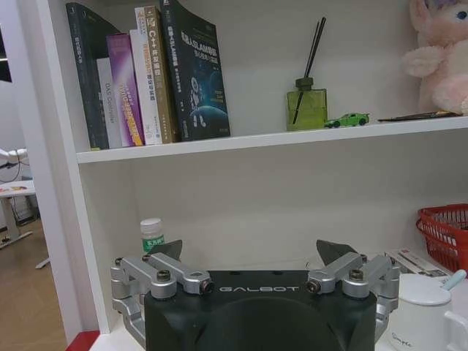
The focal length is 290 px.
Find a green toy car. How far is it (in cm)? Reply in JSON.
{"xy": [347, 119], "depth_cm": 50.8}
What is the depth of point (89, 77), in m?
0.519
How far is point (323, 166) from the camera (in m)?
0.721
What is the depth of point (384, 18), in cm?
66.3
